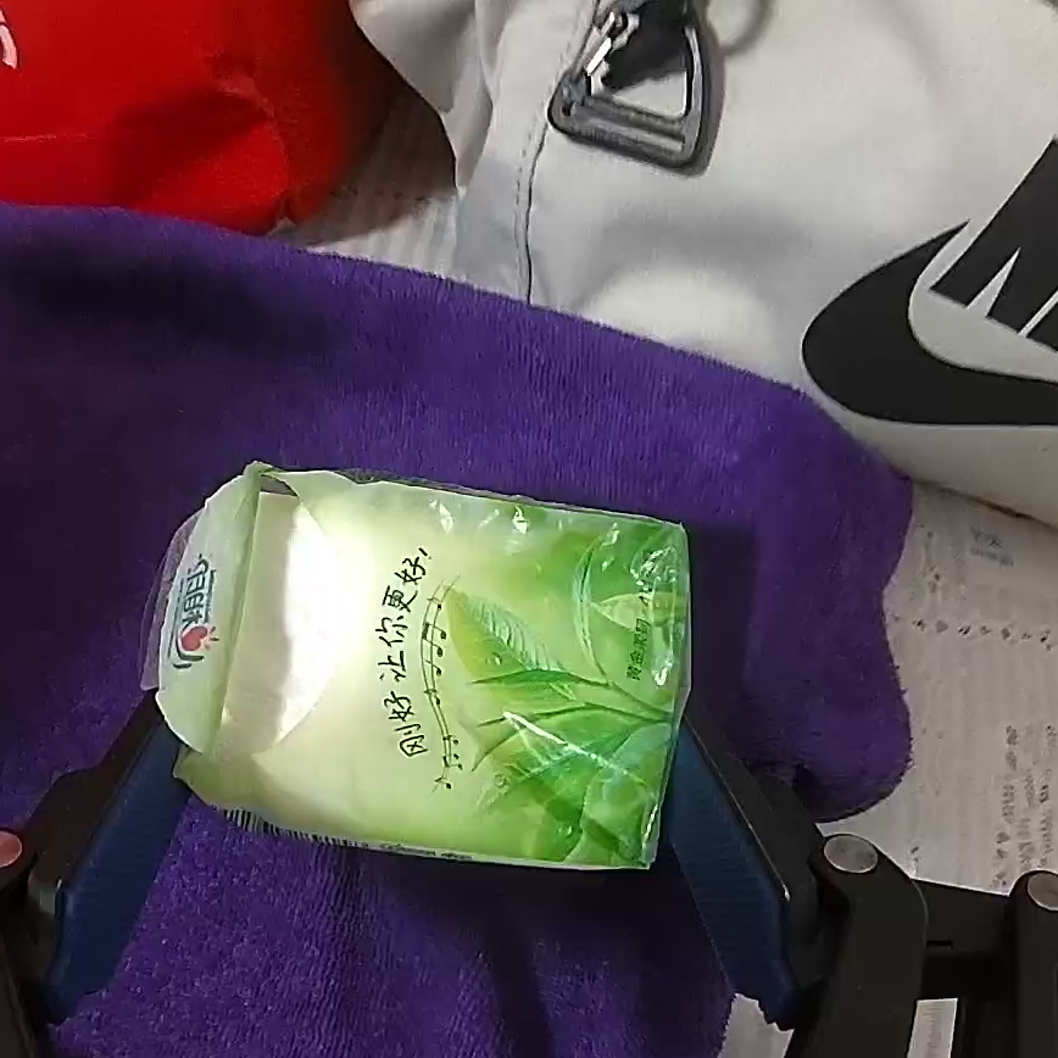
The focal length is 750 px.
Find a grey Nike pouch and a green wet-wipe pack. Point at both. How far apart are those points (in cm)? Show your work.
Grey Nike pouch: at (803, 74), depth ~ 10.9 cm
Green wet-wipe pack: at (383, 663), depth ~ 10.4 cm
Offset across the image ~ 12.7 cm
Depth offset = 10.9 - 10.4 = 0.5 cm
Total distance = sqrt(offset across the image**2 + depth offset**2) = sqrt(12.7**2 + 0.5**2) = 12.7 cm
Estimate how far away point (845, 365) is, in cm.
13.8
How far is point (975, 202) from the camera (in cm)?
10.5
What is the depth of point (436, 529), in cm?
11.1
